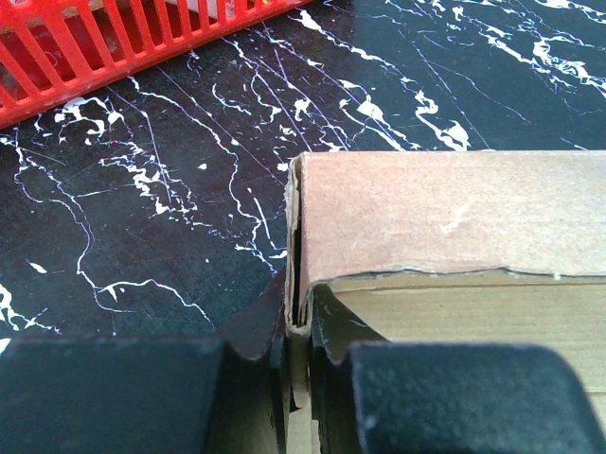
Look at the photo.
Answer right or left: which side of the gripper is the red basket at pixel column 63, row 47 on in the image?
left

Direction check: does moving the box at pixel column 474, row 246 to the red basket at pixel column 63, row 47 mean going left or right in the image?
left

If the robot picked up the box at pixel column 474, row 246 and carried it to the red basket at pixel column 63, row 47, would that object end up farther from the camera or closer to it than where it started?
farther

